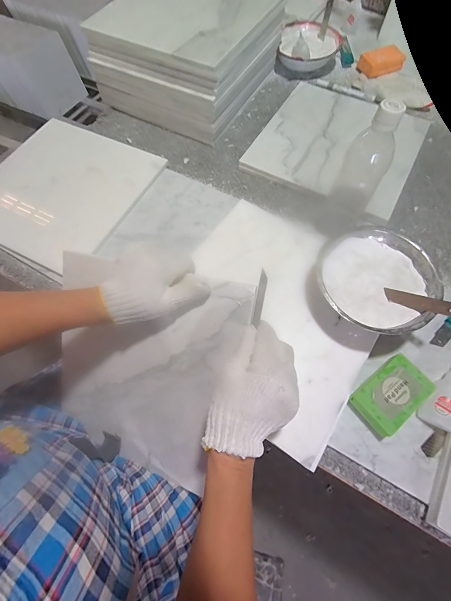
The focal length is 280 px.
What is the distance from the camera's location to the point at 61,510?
0.202m

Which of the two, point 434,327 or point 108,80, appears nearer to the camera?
point 434,327

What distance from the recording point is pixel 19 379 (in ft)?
1.664

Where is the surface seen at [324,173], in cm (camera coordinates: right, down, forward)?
(19.2, -24.6, 54.5)

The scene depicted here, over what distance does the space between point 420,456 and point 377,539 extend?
88.9cm

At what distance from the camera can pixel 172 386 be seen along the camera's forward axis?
38.4 cm

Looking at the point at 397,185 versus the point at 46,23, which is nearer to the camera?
the point at 397,185

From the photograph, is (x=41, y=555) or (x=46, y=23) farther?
(x=46, y=23)

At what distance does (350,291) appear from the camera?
398 millimetres

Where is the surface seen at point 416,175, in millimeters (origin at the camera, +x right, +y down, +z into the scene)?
(380, -249, 560)

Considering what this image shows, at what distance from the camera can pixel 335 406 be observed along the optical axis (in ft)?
1.203

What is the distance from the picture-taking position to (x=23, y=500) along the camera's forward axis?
0.189 m

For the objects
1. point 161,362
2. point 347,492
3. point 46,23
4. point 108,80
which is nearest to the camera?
point 161,362

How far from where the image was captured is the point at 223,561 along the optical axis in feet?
0.797

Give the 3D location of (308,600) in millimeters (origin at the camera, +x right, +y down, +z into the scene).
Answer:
(266, 960, 899)

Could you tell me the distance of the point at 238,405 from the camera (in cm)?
26.5

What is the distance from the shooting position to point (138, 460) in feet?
1.387

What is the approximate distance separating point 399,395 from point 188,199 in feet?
1.520

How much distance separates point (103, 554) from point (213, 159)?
0.620 metres

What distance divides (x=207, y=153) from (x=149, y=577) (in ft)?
2.301

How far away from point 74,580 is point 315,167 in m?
0.635

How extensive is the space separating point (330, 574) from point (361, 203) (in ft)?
3.834

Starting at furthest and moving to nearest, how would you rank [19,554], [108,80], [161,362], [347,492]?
1. [347,492]
2. [108,80]
3. [161,362]
4. [19,554]
